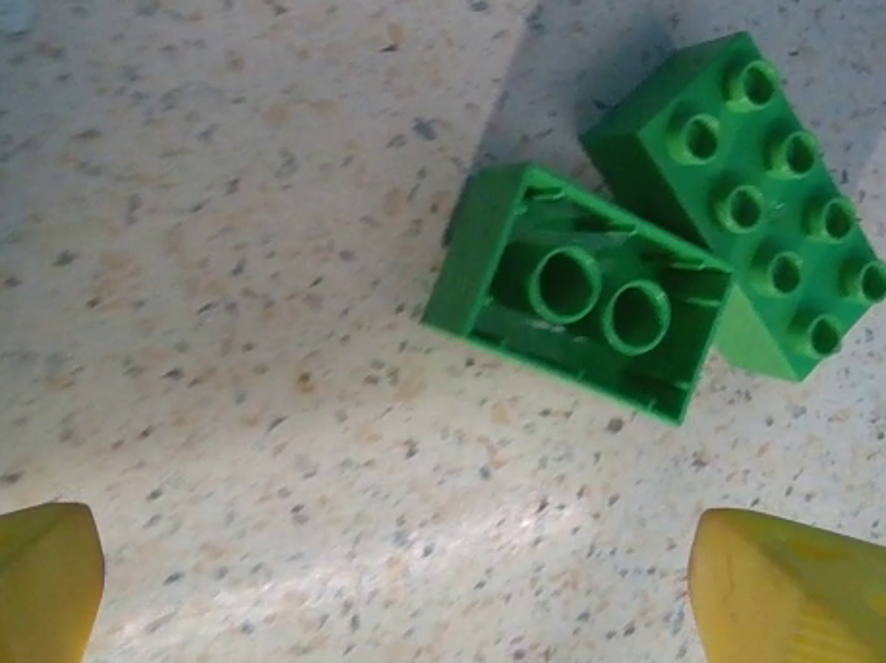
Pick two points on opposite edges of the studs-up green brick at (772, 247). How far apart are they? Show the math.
Actual size ≈ 6.5 cm
Edge pixels: (654, 72), (838, 344)
Size in the image = √((838 − 654)² + (344 − 72)²) = 328 px
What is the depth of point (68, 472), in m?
0.126
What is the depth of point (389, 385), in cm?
14.3
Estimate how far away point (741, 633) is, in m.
0.080
